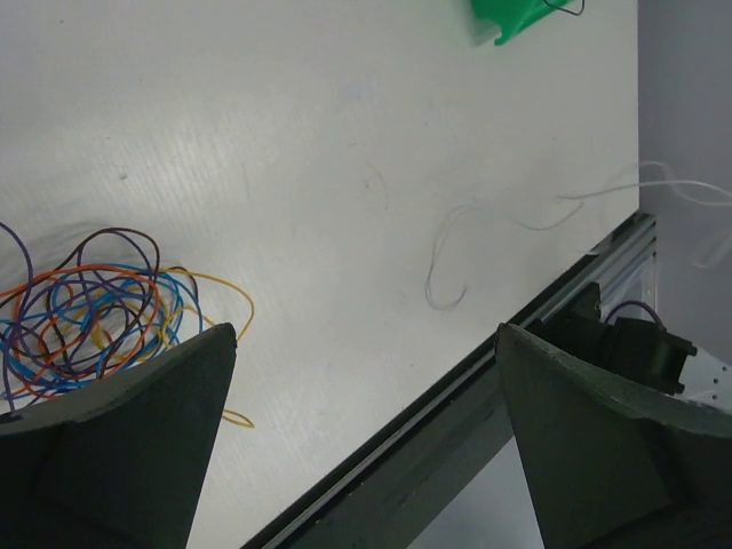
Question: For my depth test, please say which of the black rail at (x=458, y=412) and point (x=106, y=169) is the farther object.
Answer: The black rail at (x=458, y=412)

